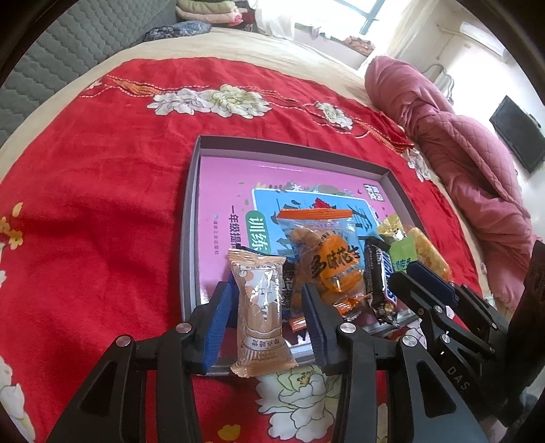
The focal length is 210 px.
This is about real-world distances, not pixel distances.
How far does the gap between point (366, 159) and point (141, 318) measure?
0.405 metres

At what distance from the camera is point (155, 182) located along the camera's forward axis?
0.601 feet

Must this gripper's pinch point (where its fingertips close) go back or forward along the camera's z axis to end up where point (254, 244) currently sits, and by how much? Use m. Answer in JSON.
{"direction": "forward", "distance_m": 0.058}

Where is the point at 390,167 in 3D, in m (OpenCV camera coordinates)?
(0.247, -0.133, 0.359)

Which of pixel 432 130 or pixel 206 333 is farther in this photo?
pixel 432 130

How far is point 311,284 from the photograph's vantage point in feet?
0.354

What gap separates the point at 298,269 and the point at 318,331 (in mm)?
68

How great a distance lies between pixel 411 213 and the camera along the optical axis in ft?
0.875

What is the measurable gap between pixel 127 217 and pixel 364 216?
27.1 centimetres

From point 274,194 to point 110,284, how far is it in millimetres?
185

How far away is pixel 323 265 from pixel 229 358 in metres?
0.089

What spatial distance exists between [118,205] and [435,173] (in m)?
0.835

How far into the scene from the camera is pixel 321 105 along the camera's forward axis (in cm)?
39.9

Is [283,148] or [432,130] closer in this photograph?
[283,148]

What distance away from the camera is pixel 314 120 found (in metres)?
0.351

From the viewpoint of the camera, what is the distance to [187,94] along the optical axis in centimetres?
29.0

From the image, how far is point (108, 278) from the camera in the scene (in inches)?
5.22

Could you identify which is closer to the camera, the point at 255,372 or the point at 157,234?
the point at 255,372

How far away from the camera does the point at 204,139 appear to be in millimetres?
212

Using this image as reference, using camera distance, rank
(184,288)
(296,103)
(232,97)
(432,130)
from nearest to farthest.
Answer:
1. (184,288)
2. (232,97)
3. (296,103)
4. (432,130)

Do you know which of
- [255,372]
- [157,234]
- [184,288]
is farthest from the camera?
[157,234]

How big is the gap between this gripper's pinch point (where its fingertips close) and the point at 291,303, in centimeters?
2.2

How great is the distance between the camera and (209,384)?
0.110 metres

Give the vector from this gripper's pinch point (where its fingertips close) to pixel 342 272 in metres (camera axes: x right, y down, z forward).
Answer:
(0.049, -0.009, 0.002)

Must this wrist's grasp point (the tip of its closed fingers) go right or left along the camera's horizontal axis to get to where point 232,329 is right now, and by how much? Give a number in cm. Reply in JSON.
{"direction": "left", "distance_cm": 2.4}

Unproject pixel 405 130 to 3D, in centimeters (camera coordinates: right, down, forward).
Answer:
(50.8, -38.3, 58.7)

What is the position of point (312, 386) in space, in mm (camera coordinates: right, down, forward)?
(35, 123, 134)
